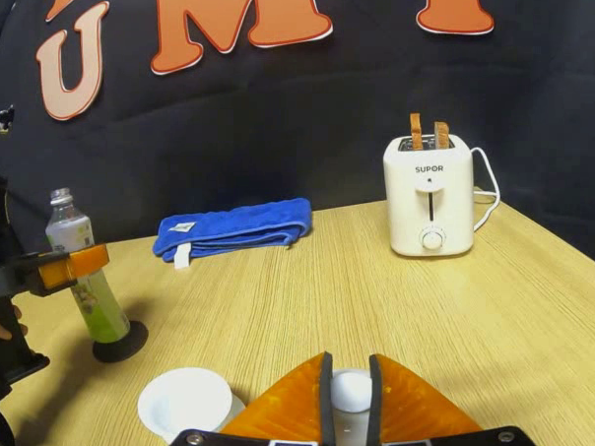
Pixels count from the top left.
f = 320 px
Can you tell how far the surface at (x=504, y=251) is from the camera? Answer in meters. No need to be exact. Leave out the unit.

0.37

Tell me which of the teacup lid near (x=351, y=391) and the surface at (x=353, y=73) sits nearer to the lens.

teacup lid near (x=351, y=391)

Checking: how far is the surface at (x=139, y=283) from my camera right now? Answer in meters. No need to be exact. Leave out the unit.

0.52

